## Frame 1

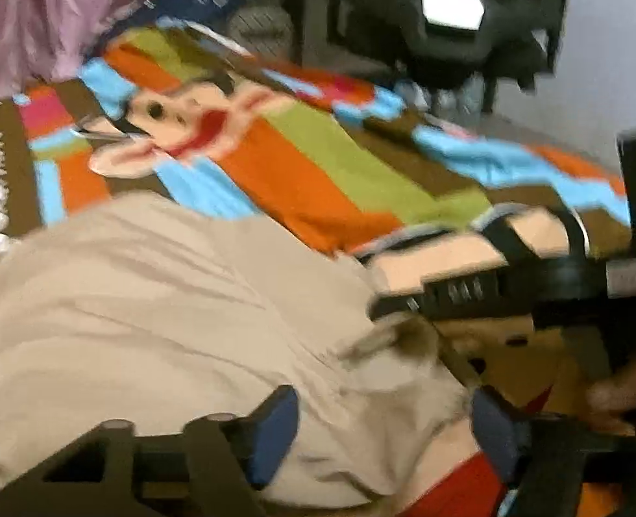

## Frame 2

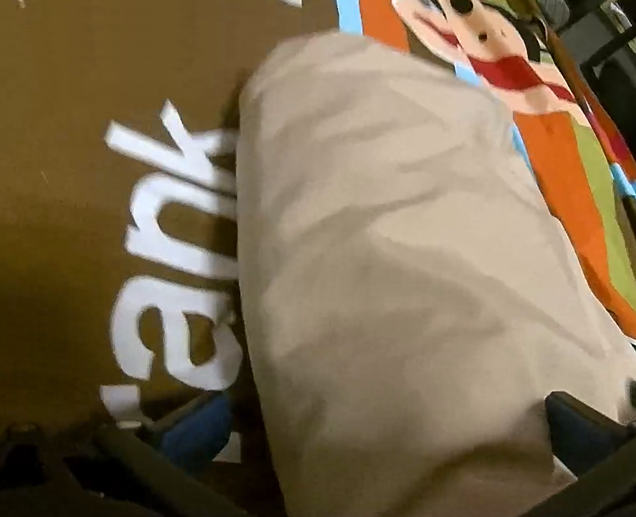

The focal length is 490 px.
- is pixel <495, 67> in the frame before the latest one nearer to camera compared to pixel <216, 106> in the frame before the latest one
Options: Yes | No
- No
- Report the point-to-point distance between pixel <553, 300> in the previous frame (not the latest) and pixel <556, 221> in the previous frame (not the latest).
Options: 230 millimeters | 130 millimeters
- 230 millimeters
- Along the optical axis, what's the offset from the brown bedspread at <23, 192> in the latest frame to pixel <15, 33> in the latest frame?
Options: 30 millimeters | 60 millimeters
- 30 millimeters
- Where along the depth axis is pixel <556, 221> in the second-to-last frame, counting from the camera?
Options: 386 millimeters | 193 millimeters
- 386 millimeters
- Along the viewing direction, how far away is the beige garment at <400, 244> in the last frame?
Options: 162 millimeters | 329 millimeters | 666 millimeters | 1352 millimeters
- 162 millimeters
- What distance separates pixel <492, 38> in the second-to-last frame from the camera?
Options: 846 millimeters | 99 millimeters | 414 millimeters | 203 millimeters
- 846 millimeters
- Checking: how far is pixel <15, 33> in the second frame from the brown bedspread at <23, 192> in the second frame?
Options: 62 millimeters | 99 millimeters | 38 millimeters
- 99 millimeters
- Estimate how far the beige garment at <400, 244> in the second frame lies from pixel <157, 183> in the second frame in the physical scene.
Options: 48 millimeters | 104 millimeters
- 104 millimeters
